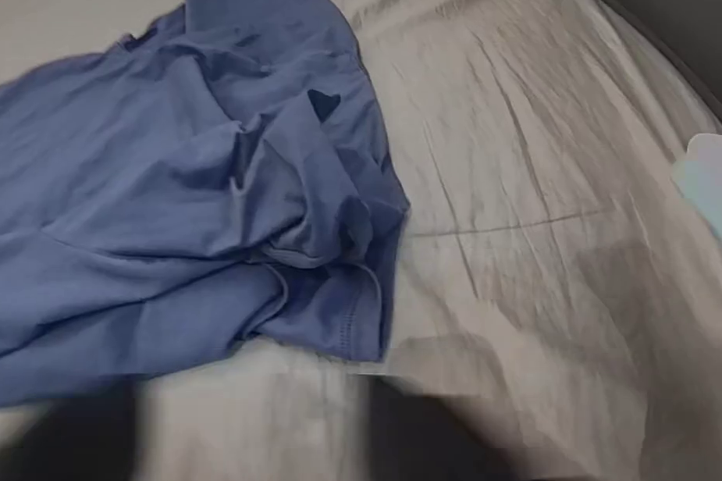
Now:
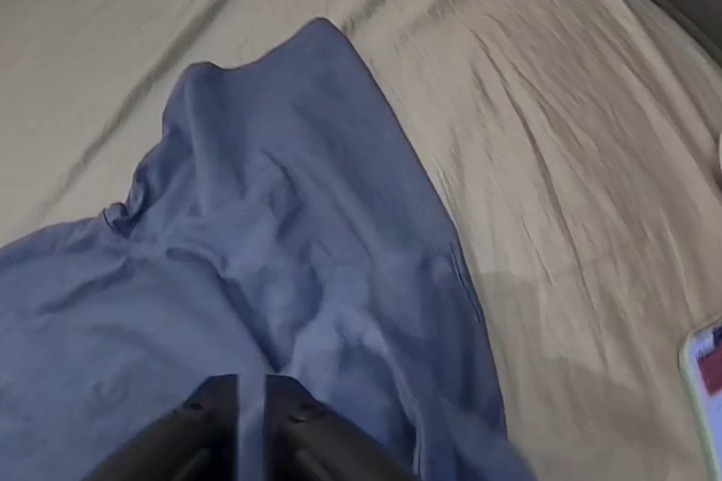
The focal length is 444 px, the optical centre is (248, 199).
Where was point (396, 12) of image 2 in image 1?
[407, 8]
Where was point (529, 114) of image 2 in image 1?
[513, 97]
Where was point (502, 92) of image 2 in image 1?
[491, 78]
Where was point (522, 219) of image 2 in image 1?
[498, 175]
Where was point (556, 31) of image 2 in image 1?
[547, 41]
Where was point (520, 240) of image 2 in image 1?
[495, 190]
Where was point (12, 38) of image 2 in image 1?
out of view
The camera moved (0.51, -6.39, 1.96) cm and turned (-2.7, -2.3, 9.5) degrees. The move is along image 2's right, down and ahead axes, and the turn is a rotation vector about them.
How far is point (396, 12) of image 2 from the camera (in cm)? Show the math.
In image 1: (407, 8)
Lens distortion: too large to triangulate
Estimated depth ≈ 34.6 cm
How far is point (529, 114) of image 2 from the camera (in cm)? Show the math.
In image 1: (513, 97)
Lens distortion: too large to triangulate
Estimated depth ≈ 25.2 cm
